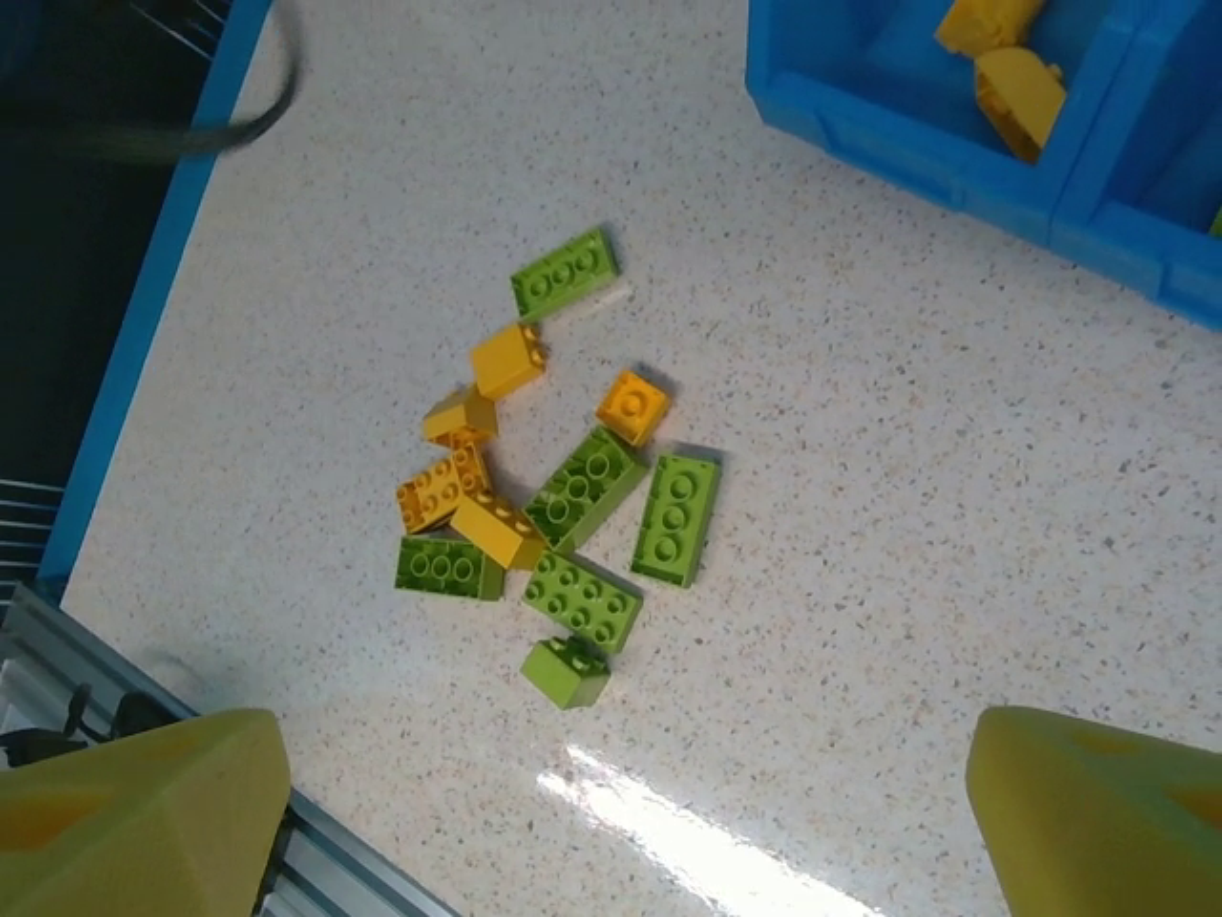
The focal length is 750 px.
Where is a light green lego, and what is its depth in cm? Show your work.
Position in the image: (558, 667)
Endpoints: (534, 645), (597, 698)
Size in pixels = sqrt((597 - 534)**2 + (698 - 645)**2) = 82 px
Actual size ~ 4.2 cm
Depth = focal length * actual size / size in pixels = 750 * 4.2 / 82 = 38.4 cm
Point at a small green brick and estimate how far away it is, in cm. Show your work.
Position in the image: (579, 597)
Endpoints: (567, 625), (600, 571)
Size in pixels = sqrt((600 - 567)**2 + (625 - 571)**2) = 63 px
Actual size ~ 3.3 cm
Depth = focal length * actual size / size in pixels = 750 * 3.3 / 63 = 39.3 cm
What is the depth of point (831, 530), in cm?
35.0
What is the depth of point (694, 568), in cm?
37.1
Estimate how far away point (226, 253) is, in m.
0.621
